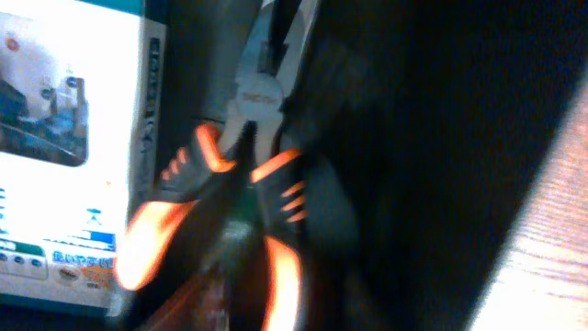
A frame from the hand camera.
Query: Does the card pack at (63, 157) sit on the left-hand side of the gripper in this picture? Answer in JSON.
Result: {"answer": true}
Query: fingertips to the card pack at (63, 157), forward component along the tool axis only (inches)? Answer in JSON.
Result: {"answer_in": 1.0}
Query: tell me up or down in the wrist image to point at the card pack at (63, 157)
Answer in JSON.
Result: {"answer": "up"}
